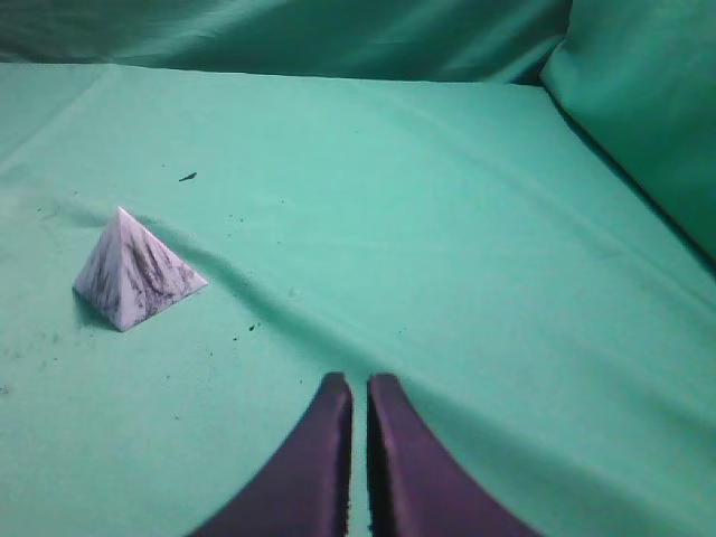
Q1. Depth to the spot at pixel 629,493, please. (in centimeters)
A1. 25.0 centimeters

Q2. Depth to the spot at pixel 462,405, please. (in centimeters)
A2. 28.9 centimeters

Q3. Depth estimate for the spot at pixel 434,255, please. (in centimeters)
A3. 39.6 centimeters

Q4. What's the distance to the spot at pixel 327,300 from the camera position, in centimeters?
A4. 35.5 centimeters

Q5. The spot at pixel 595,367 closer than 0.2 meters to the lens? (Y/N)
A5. N

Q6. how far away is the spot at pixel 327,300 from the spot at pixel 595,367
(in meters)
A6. 0.164 meters

